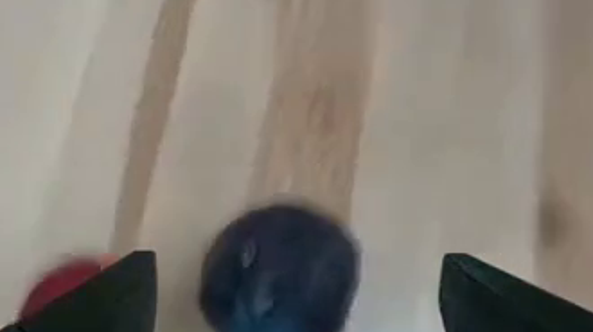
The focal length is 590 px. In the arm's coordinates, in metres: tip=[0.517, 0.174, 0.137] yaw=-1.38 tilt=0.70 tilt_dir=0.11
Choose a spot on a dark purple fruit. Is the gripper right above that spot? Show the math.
Dark purple fruit: pixel (281, 288)
Going straight down, the gripper lands at: (256, 325)
Error right in the image ≈ 0.010 m
Error up in the image ≈ 0.012 m
Image right, in the arm's axes = (cos(yaw), sin(yaw)) = (cos(-1.38), sin(-1.38)) = (0.190, -0.982)
Image up, in the arm's axes = (-sin(yaw), cos(yaw)) = (0.982, 0.190)
Move = error right * image right + error up * image up = 0.010 * (0.190, -0.982) + 0.012 * (0.982, 0.190) = (0.014, -0.008) m
Target = tip + move = (0.517, 0.174) + (0.014, -0.008) = (0.531, 0.166) m
Length of the move = sqrt(0.014^2 + (-0.008)^2) = 0.016 m
Lined up (within 0.02 m)? 0.016 < 0.02, so yes
